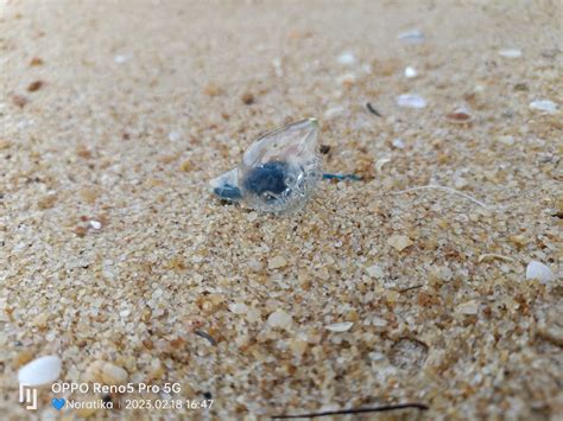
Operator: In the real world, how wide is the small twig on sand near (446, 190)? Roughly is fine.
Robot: 1 millimetre
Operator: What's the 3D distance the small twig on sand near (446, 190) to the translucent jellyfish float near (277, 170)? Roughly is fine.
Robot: 48 millimetres
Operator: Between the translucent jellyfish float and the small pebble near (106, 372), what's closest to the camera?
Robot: the small pebble
